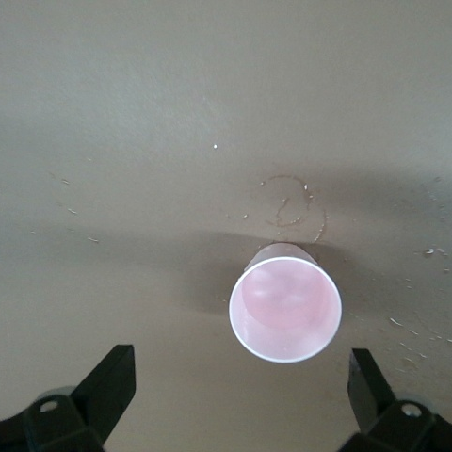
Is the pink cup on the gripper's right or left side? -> Right.
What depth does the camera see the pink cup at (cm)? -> 33.3 centimeters.
